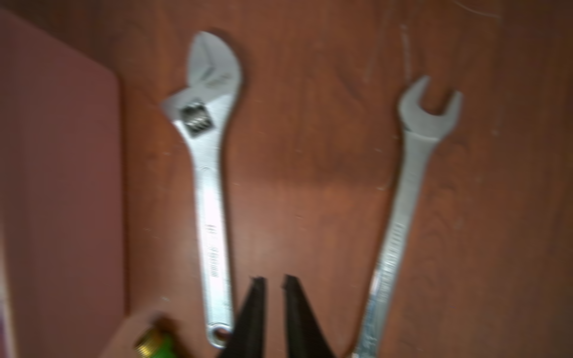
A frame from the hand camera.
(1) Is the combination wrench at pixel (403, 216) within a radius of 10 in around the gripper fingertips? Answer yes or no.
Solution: Yes
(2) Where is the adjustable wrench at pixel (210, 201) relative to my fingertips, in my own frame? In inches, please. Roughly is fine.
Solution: 2 in left, 0 in up and 3 in forward
